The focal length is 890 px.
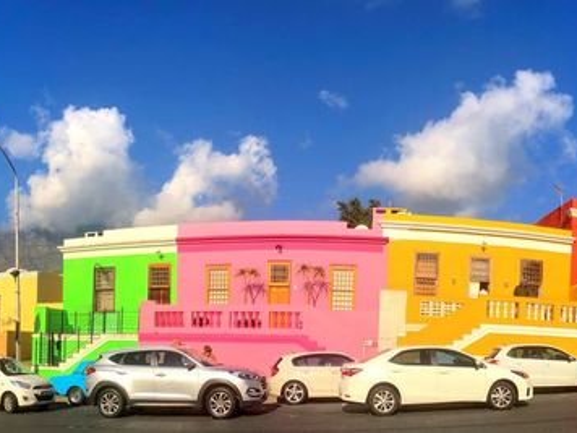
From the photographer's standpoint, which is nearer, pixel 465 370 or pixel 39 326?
pixel 465 370

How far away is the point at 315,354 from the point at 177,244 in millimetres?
8549

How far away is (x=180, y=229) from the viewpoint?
28.7m

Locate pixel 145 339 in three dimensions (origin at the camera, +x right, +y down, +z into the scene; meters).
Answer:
(-4.11, 3.59, 27.01)

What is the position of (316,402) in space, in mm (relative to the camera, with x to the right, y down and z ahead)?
(697, 4476, 21624)

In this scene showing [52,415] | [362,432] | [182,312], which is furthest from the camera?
[182,312]

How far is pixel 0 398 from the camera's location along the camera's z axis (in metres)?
23.1

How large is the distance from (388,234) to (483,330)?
4.22 metres

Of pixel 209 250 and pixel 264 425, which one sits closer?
pixel 264 425

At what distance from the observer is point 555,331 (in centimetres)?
2515

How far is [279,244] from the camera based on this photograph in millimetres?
27217

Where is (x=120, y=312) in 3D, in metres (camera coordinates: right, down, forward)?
(-5.16, 3.00, 29.13)

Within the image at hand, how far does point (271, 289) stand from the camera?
27.3 metres

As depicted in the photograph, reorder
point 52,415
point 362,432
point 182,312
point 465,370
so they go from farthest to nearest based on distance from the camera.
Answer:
point 182,312
point 52,415
point 465,370
point 362,432

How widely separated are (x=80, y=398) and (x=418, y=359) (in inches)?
392

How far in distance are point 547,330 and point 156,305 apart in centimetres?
1141

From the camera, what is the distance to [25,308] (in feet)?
115

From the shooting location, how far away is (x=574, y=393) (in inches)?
858

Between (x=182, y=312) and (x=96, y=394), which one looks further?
(x=182, y=312)

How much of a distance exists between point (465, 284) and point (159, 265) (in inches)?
380

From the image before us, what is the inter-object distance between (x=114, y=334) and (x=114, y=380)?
818 cm

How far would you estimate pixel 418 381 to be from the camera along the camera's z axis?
58.4 ft

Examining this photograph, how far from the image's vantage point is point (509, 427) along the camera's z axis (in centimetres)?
1480
